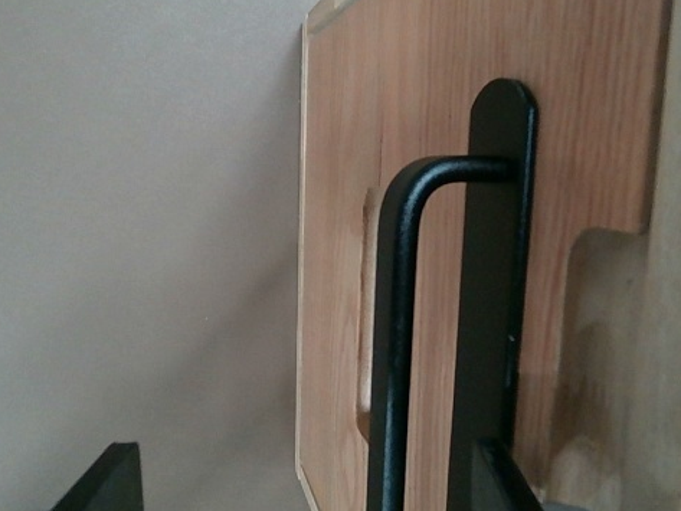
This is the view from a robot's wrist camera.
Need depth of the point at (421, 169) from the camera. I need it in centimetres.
13.8 centimetres

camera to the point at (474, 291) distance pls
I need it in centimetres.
15.8 centimetres

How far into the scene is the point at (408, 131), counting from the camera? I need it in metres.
0.209 metres

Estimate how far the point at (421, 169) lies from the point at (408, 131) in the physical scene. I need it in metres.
0.075 metres

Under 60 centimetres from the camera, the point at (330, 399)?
Yes

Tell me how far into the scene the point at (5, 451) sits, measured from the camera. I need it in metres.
0.368 metres

